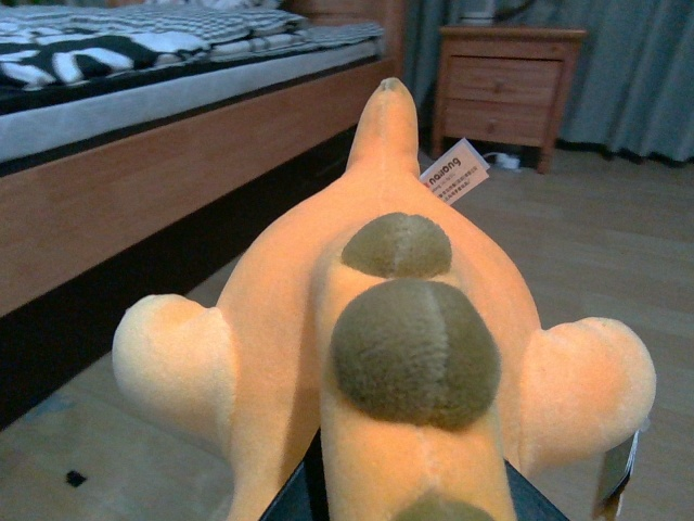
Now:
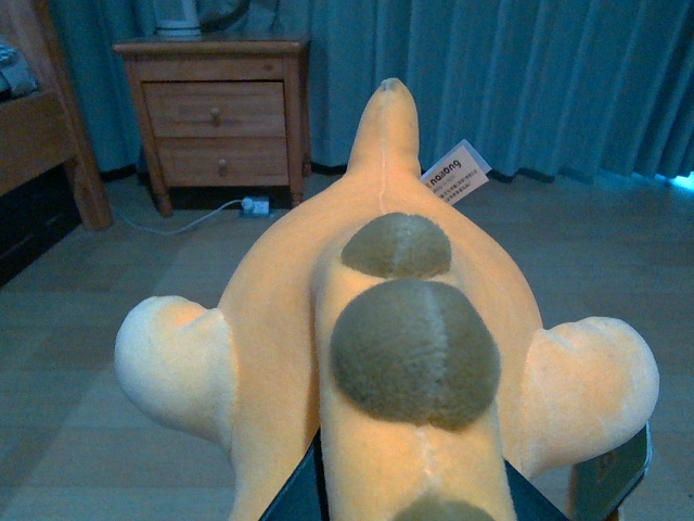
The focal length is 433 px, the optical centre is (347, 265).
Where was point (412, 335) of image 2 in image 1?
moved
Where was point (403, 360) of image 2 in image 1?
moved
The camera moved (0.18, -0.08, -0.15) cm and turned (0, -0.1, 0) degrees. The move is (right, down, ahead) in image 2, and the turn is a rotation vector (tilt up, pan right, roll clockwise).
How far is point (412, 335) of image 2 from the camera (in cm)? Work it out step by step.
Match in image 1: it moved, so can't triangulate
Estimated depth ~ 6.3 cm
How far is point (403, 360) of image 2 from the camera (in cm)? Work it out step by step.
Match in image 1: it moved, so can't triangulate
Estimated depth ~ 6.2 cm
